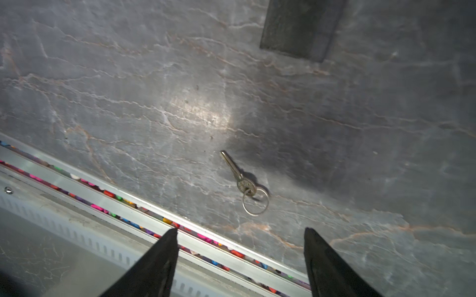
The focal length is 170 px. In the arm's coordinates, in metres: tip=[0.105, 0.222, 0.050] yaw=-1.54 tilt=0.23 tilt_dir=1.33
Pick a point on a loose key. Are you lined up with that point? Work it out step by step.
Loose key: at (238, 174)
Spot straight below the gripper: (249, 192)
Offset right in the picture ~ -0.009 m
Offset up in the picture ~ 0.012 m
Picture right, in the arm's axes = (cos(yaw), sin(yaw)) = (cos(-1.54), sin(-1.54)) = (0.031, -1.000)
Picture up, in the arm's axes = (-sin(yaw), cos(yaw)) = (1.000, 0.031)
Move = offset right * picture right + offset up * picture up = -0.009 * (0.031, -1.000) + 0.012 * (1.000, 0.031) = (0.012, 0.009) m
New position = tip + move = (0.105, 0.222) + (0.012, 0.009) = (0.117, 0.231) m
Distance to move = sqrt(0.012**2 + 0.009**2) = 0.015 m
Lined up (within 0.02 m)? 0.015 < 0.02, so yes
